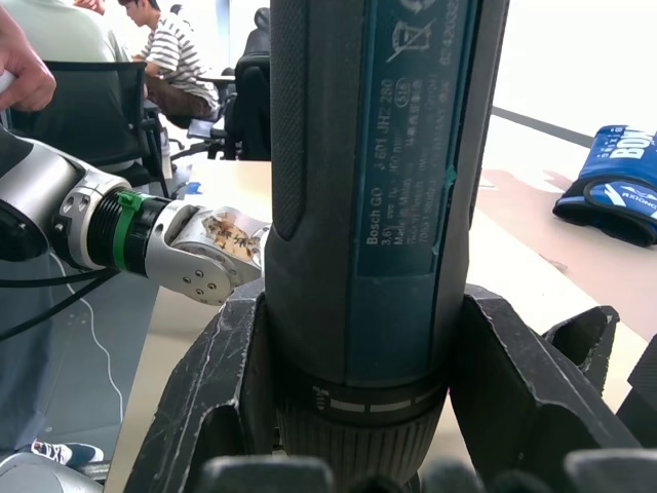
Of the spot at [417, 384] and the spot at [78, 187], the one in front from the camera's view is the spot at [417, 384].
The spot at [591, 209] has a depth from the camera of 54.1 centimeters.
Between the spot at [530, 242] and the spot at [343, 328], the one that lies farther from the camera is the spot at [530, 242].
The depth of the spot at [361, 391] is 7.0 centimeters.
Straight-line distance, the spot at [78, 187] to the spot at [591, 209]: 58.9 centimeters.
